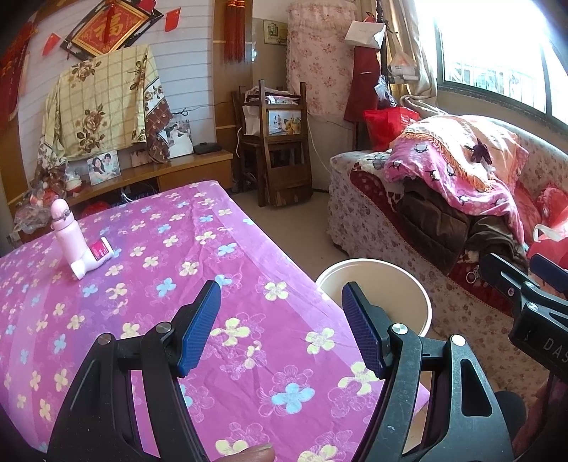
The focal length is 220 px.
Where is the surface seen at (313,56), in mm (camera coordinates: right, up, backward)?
(255, 1377, -1291)

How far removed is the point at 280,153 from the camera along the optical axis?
1573mm

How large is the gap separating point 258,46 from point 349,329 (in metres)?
2.132

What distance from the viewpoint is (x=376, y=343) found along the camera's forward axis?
0.068 metres

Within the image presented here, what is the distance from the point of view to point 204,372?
20.7 centimetres

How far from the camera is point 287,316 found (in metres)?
0.284

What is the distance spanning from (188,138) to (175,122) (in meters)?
0.183

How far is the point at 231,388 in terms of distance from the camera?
7.59 inches

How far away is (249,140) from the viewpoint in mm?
1532

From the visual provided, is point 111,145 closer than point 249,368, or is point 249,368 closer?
point 249,368

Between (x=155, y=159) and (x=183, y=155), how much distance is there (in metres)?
0.261

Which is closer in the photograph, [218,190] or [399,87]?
[218,190]

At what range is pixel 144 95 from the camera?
1.026 meters

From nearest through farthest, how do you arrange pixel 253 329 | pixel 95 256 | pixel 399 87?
pixel 253 329, pixel 95 256, pixel 399 87

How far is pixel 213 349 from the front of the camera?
23.6 centimetres

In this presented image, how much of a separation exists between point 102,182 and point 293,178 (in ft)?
4.635

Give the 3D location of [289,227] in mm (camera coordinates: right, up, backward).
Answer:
(50, 28, -1360)
